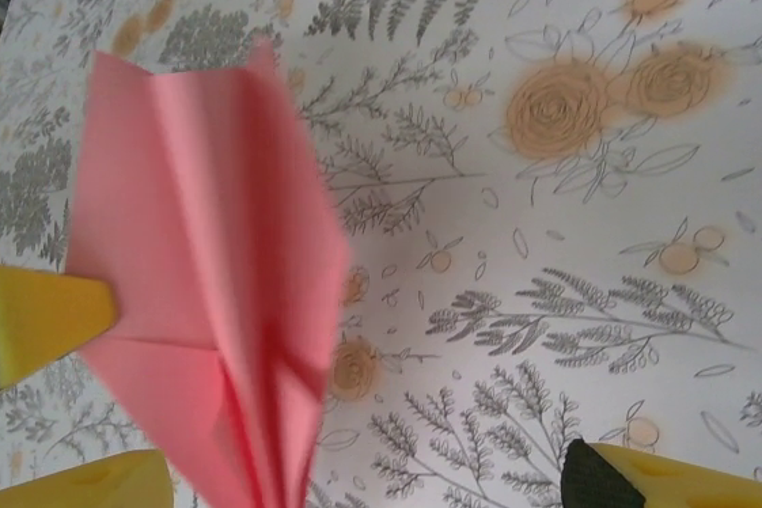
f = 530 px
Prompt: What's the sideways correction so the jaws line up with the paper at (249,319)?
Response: 0.036 m left.

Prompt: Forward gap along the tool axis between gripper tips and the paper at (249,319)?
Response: 0.070 m or so.

